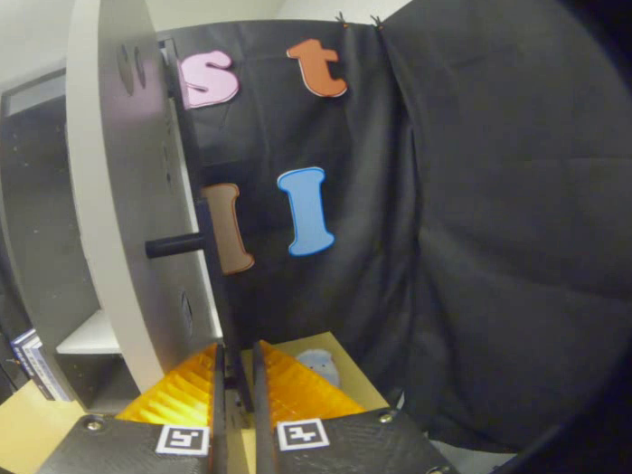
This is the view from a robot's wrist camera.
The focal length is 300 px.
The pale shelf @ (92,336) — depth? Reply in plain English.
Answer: In camera coordinates, the pale shelf @ (92,336) has a depth of 13.2 cm.
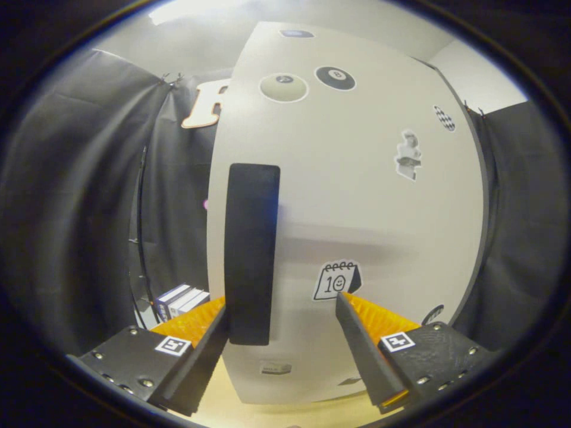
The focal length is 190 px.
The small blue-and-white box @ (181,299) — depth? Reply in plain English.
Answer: In camera coordinates, the small blue-and-white box @ (181,299) has a depth of 40.6 cm.
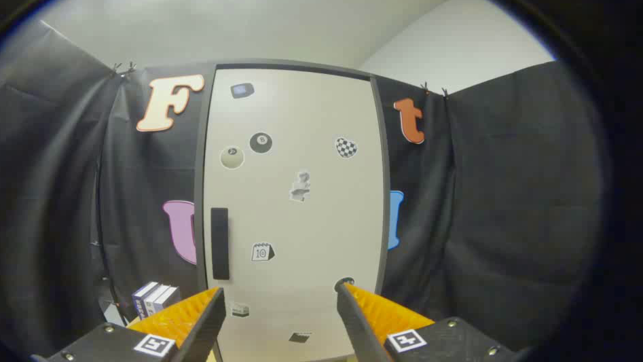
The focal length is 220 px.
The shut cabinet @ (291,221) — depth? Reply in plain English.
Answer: In camera coordinates, the shut cabinet @ (291,221) has a depth of 39.9 cm.
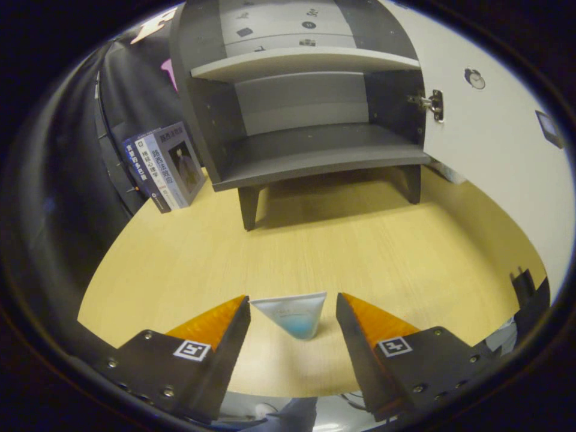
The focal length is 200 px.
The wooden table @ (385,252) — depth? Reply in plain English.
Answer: In camera coordinates, the wooden table @ (385,252) has a depth of 8.7 cm.
